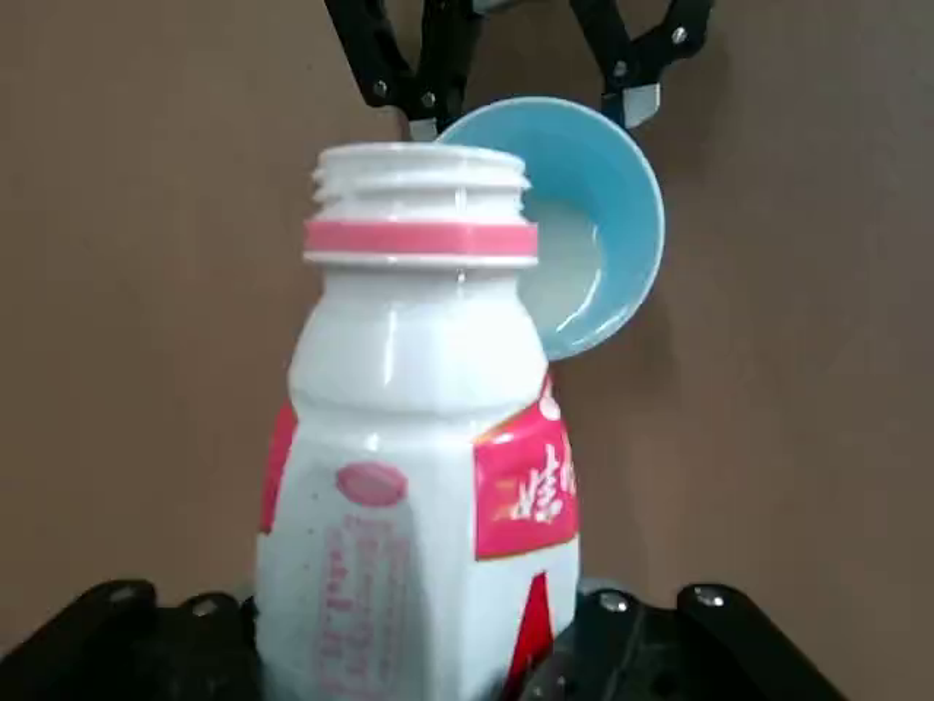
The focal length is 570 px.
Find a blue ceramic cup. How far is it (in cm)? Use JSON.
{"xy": [594, 196], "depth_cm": 18.7}
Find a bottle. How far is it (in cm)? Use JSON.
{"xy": [416, 558], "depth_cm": 8.2}
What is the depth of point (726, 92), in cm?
23.3
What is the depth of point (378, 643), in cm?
8.4
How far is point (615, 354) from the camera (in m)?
0.24
